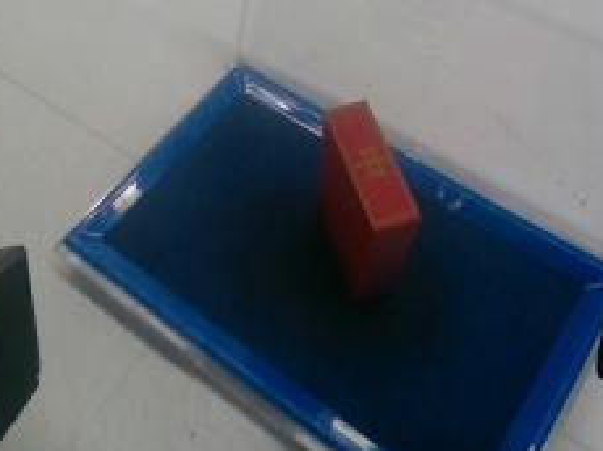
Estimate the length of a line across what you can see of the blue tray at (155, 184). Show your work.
Actual size ≈ 13.1 cm
Edges: (151, 152), (552, 425)
Size in the image = √((552 − 151)² + (425 − 152)²) = 485 px
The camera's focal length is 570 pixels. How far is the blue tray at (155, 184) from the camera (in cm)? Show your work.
Depth = focal length × actual size ÷ size in the image = 570 × 13.1 ÷ 485 = 15.4 cm
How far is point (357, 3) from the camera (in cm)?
22.4
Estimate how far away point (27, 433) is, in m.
0.155
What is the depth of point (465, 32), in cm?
21.4
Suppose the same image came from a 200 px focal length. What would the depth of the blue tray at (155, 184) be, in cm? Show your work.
Depth = focal length × actual size ÷ size in the image = 200 × 13.1 ÷ 485 = 5.4 cm
